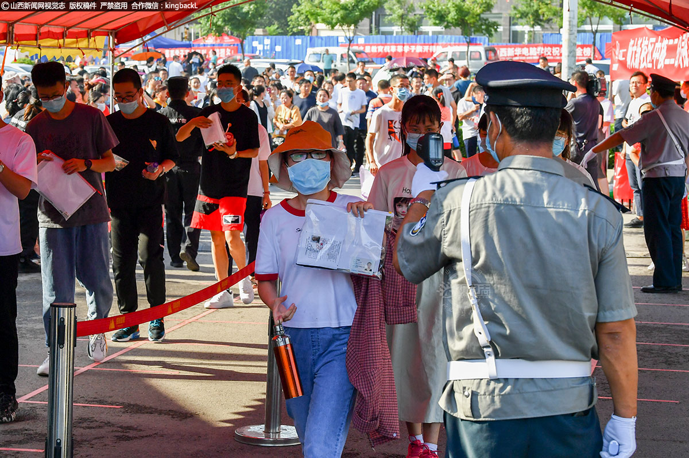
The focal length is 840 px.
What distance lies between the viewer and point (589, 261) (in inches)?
96.3

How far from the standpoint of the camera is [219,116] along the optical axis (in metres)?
7.80

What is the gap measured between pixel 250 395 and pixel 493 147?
3637 mm

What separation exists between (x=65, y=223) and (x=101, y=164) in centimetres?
49

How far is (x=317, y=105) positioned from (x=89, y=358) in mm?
10160

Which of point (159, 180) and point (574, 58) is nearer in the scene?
point (159, 180)

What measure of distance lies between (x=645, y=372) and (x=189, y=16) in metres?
6.00

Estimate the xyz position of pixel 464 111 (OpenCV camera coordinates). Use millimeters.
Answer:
(2280, -2248, 16078)

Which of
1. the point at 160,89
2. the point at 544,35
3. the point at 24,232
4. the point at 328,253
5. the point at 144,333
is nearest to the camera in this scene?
the point at 328,253

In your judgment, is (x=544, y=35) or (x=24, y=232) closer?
(x=24, y=232)

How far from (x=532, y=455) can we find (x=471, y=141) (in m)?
13.8

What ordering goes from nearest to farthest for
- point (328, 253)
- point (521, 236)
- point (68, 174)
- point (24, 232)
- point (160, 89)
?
point (521, 236) → point (328, 253) → point (68, 174) → point (24, 232) → point (160, 89)

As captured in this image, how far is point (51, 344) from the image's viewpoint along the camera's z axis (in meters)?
3.93

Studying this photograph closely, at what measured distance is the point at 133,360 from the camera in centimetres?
655

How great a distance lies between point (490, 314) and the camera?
2459mm

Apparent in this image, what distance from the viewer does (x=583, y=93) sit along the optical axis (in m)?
11.3

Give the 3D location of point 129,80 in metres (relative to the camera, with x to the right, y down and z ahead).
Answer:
(-1.66, -1.15, 6.50)

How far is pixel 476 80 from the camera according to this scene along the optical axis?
2.67m

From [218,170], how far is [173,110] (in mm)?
1846

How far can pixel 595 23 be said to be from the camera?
2739 inches

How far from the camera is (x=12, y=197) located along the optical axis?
509 cm

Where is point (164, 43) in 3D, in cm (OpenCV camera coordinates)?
(-994, -1022, 4659)

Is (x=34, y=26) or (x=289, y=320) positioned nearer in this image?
(x=289, y=320)
